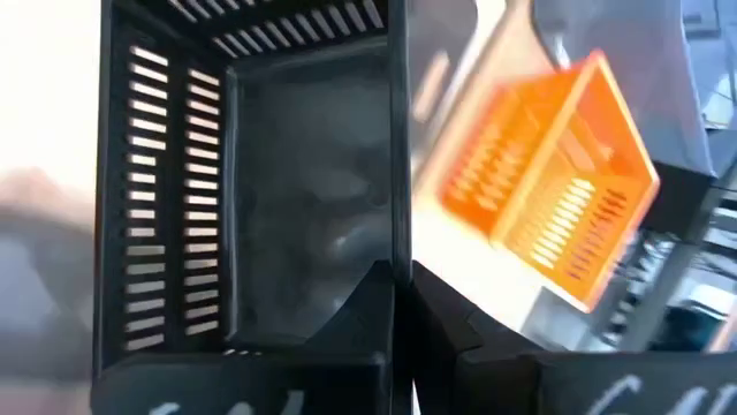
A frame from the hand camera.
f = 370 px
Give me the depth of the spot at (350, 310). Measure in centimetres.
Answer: I'd estimate 7 cm.
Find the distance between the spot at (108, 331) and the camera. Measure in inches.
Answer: Maybe 5 in.
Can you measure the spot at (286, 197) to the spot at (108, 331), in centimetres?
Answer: Somewhere around 8 cm.
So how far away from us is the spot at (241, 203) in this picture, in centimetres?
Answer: The camera is 18 cm from the spot at (241, 203).
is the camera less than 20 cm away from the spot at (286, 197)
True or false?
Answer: True
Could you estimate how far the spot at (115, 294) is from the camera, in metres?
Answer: It's roughly 0.13 m from the lens.
